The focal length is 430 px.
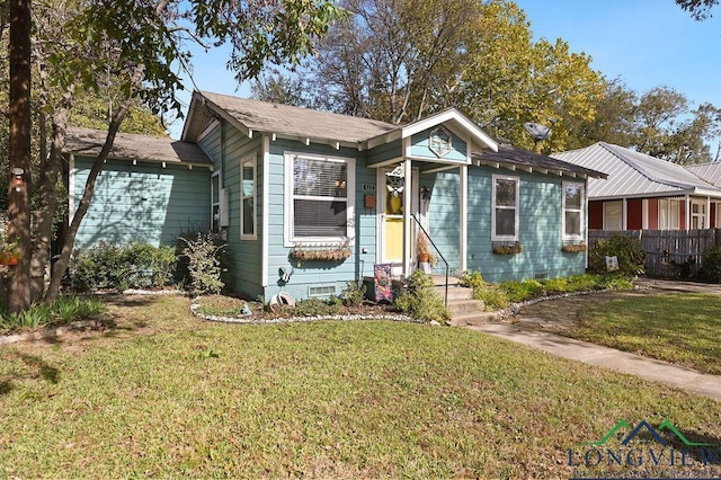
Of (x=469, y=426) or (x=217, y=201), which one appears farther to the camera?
(x=217, y=201)

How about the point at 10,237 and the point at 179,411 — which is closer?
the point at 179,411

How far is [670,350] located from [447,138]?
194 inches

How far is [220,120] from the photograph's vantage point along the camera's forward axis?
9.86 meters

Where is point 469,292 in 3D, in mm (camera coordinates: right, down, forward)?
(2088, 1006, 8195)

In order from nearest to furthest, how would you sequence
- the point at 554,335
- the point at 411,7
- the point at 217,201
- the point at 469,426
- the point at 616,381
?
the point at 469,426
the point at 616,381
the point at 554,335
the point at 217,201
the point at 411,7

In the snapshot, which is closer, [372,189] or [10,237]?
[10,237]

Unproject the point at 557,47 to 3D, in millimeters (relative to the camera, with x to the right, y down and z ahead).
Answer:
(10936, -10685, 23734)

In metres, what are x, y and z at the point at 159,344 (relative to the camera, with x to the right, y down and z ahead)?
(-2.46, 1.28, 5.23)

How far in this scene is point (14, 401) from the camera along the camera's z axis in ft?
11.7

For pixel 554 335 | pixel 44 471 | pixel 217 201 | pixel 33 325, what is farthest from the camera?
pixel 217 201

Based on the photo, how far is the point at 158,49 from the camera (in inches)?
227

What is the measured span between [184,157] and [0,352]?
665 cm

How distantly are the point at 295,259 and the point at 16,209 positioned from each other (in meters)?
4.05

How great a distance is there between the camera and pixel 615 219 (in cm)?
1866

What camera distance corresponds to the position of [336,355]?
4914mm

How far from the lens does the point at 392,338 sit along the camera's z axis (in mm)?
5703

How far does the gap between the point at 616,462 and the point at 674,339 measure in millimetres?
4105

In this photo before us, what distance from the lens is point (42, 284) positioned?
6.53 m

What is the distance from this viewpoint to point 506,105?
2289 centimetres

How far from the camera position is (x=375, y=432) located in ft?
10.5

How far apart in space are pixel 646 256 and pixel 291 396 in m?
14.7

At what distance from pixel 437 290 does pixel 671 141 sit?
40.1 m
